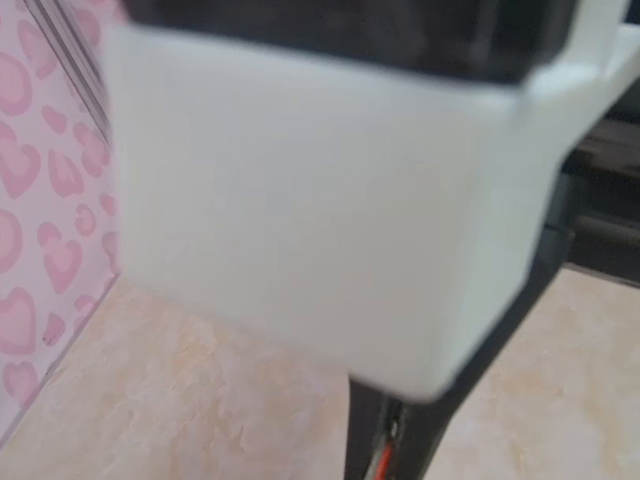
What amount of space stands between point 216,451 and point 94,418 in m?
0.155

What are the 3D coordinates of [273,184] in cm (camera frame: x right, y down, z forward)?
(-0.3, -0.3, 3.6)

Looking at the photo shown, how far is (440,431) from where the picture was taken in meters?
0.111

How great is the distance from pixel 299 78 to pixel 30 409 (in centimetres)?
62.1

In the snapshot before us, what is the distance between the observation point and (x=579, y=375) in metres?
0.364

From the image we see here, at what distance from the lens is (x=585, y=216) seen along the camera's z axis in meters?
0.114

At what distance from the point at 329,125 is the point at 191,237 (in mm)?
14

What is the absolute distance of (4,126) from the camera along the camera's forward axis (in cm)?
62.0

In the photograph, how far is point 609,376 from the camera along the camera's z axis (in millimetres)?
355

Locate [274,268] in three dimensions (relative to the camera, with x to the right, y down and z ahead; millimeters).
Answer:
(-3, 2, 38)

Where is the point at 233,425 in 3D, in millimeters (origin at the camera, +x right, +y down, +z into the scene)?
(-73, 147, 434)

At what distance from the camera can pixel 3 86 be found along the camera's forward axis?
62.9 centimetres

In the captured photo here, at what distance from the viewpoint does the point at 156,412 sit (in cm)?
47.8

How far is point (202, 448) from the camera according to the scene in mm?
427

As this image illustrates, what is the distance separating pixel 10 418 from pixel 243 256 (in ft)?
2.123

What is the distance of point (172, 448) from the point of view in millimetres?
438
